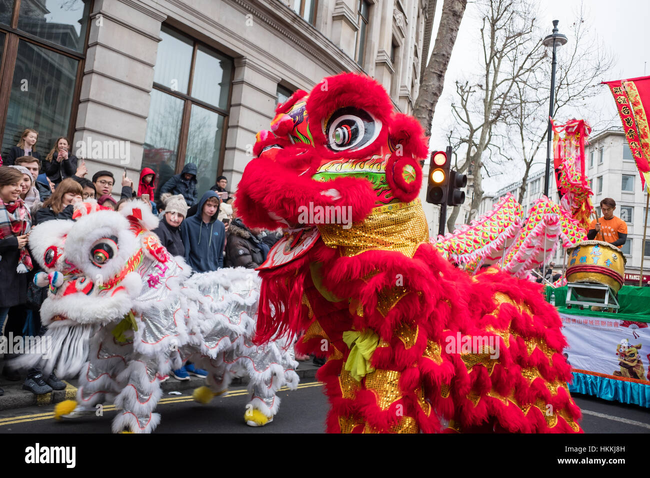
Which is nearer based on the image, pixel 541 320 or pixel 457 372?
pixel 457 372

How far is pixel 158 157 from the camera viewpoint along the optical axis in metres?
9.81

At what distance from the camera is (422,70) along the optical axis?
29.8 meters

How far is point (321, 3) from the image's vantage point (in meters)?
13.6

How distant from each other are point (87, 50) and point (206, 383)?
656 centimetres

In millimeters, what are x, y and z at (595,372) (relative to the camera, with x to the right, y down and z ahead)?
(3932, 1942, 6887)

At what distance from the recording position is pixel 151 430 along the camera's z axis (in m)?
3.75

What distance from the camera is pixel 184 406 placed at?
16.8 feet

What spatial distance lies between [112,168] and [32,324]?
13.4 feet

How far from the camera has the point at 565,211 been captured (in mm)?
7301

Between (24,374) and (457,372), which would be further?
(24,374)

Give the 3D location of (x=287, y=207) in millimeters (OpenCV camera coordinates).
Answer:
(-148, -124, 1883)

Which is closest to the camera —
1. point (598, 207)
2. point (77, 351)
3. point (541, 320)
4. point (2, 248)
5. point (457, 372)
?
point (457, 372)

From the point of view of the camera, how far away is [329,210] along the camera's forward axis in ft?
6.21

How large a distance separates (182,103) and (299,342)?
9.16 metres

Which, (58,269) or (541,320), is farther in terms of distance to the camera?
(58,269)

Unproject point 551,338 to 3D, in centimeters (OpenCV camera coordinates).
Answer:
(117, 51, 244)

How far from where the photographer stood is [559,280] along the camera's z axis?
8.49 metres

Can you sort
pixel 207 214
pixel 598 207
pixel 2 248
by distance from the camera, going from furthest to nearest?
pixel 598 207 > pixel 207 214 > pixel 2 248

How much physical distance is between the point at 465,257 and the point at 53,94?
7268 mm

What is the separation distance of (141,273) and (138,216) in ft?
1.40

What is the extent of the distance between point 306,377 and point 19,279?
4288 millimetres

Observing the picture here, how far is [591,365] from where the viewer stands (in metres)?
6.92
